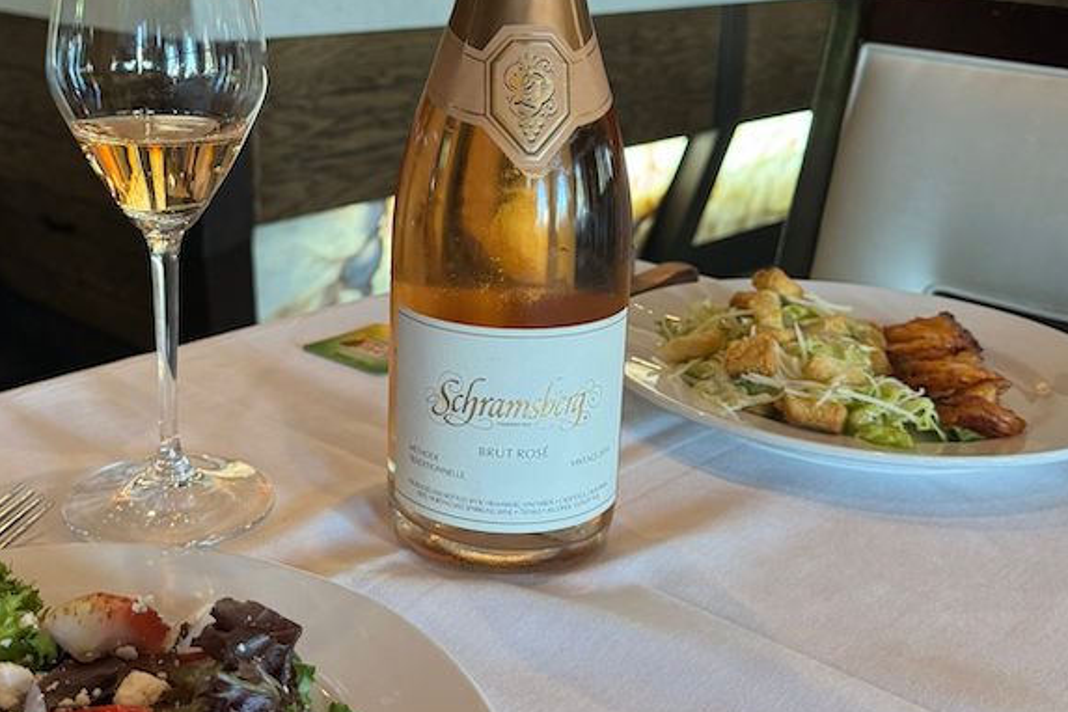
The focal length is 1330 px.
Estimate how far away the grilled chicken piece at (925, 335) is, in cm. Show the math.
Opposite edges: (884, 337), (970, 332)
Physical span ≈ 5.6 cm
Span in the image = sqrt((970 - 884)^2 + (337 - 332)^2) = 86 px
Depth = focal length * physical span / span in the image = 1330 * 5.6 / 86 = 86.6 cm
